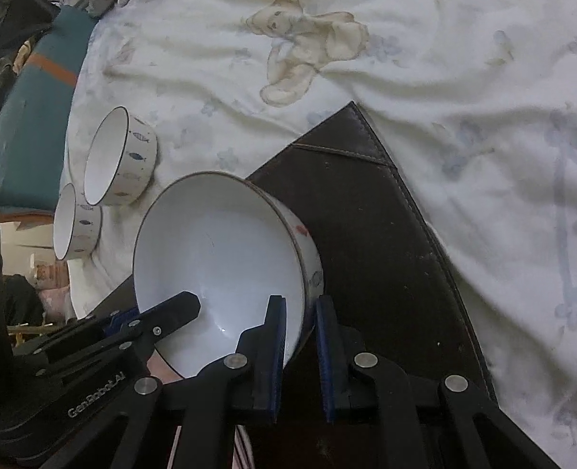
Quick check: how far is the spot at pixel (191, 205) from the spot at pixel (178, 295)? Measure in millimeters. 55 mm.
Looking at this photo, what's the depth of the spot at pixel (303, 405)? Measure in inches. 6.6 in.
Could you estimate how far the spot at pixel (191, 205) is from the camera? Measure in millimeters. 166 mm.
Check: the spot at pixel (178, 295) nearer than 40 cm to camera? Yes.
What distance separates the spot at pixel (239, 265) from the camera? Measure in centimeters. 16.8 cm.
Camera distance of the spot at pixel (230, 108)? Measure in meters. 0.230 m.
